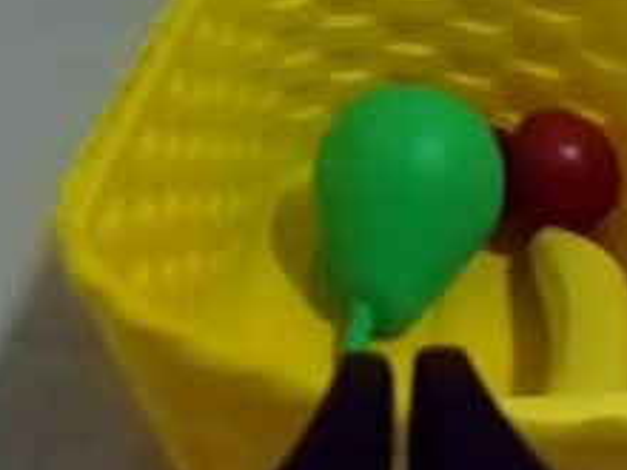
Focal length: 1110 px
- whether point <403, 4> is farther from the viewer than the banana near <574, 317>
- yep
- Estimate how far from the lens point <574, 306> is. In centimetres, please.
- Approximately 34.6 centimetres.
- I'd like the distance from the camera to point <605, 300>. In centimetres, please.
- About 34.8 centimetres.
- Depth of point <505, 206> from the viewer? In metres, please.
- 0.400 metres.
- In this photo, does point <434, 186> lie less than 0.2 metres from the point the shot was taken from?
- nope
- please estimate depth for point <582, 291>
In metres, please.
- That's 0.352 metres.
